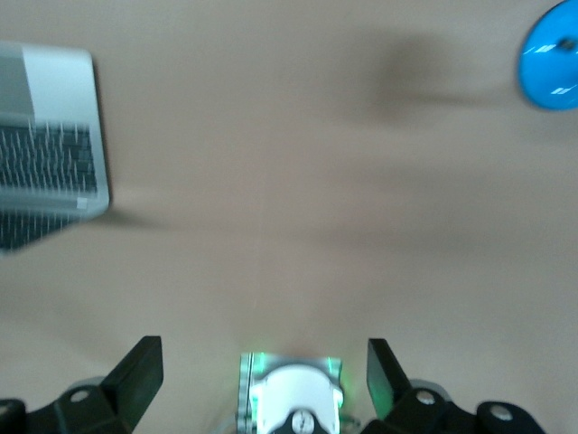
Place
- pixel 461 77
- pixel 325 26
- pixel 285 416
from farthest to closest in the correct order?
pixel 285 416 > pixel 461 77 > pixel 325 26

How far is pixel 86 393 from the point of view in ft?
0.349

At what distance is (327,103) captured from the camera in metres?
0.485

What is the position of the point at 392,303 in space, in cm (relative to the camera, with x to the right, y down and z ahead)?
(18.1, 15.2, 62.5)

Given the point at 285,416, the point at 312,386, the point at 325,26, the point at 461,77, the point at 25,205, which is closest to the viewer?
the point at 325,26

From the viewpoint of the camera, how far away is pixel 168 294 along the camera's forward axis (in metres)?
0.604

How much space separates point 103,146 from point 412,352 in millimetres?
644

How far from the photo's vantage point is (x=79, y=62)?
0.448 meters

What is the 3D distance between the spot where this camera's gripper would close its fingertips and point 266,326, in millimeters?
495

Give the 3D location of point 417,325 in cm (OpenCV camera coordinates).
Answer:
(23.5, 20.0, 64.6)

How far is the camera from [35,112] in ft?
1.546

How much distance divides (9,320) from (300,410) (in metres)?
0.538

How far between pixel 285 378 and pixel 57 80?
0.594 m

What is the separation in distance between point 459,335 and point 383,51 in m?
0.524

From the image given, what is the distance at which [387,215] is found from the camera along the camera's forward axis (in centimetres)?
55.6

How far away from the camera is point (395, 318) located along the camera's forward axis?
25.11 inches

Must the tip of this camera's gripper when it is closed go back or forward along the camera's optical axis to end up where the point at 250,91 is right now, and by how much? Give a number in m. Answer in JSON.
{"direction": "forward", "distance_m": 0.312}

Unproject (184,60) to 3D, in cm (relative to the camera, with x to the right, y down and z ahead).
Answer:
(-14.0, -20.8, 45.8)

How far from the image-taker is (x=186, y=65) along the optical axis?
0.460 metres

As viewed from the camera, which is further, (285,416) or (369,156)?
(285,416)

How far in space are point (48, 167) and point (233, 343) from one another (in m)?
0.420

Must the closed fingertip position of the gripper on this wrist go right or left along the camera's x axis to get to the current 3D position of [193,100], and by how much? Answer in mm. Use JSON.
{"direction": "left", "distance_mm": 123}

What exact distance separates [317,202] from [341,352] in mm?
311

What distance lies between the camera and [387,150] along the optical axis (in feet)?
1.686

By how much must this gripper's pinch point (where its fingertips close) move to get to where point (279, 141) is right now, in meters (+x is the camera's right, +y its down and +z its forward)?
(-0.006, -0.170, 0.340)

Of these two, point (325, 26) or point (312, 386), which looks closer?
point (325, 26)

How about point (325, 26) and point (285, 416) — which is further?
point (285, 416)
